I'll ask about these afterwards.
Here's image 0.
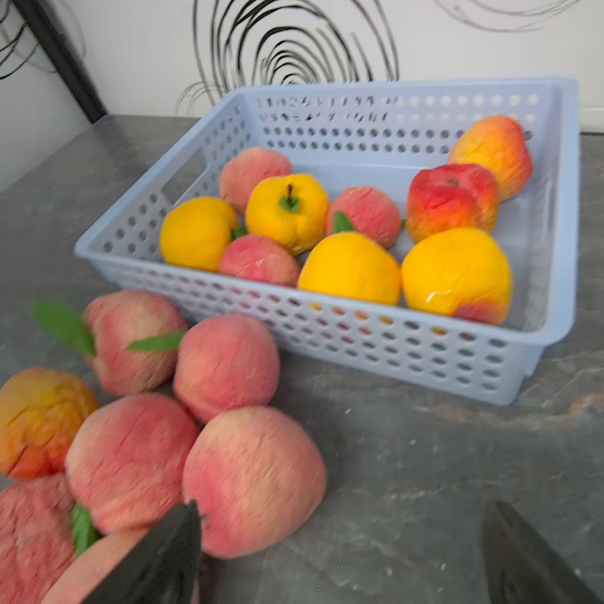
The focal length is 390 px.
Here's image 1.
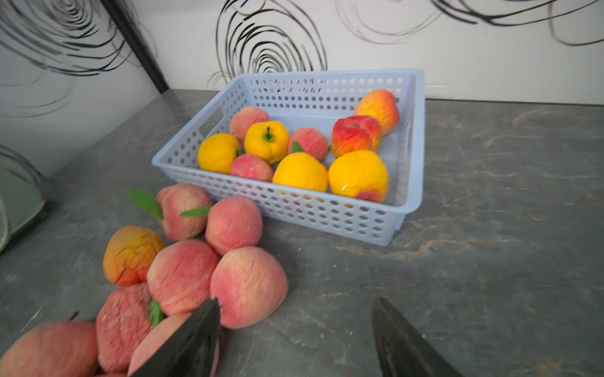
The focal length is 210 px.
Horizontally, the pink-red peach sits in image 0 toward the left.
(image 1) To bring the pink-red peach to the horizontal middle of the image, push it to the right.
